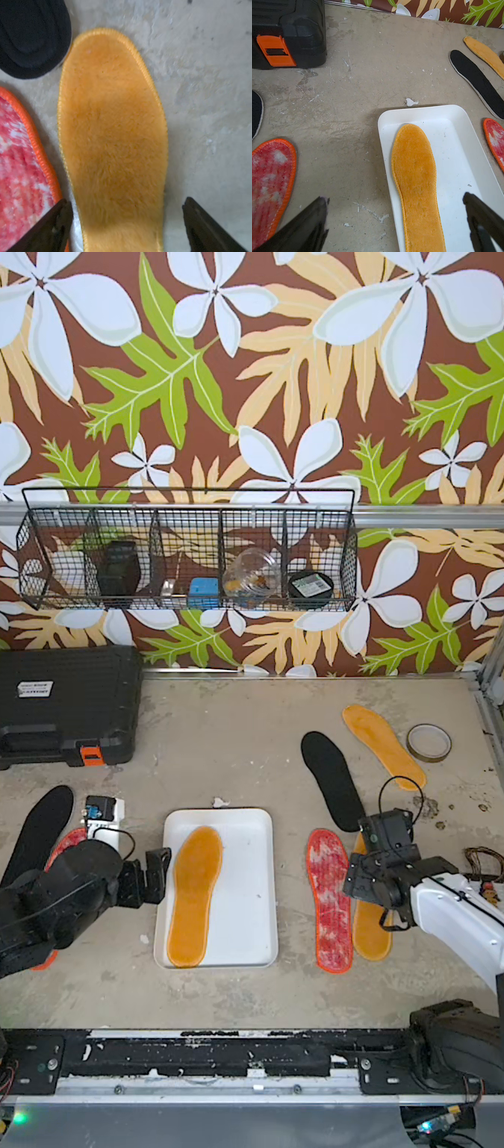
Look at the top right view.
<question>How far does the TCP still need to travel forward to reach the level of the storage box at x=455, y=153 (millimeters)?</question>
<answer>171mm</answer>
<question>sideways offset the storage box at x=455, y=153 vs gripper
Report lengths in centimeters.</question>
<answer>right by 11.8cm</answer>
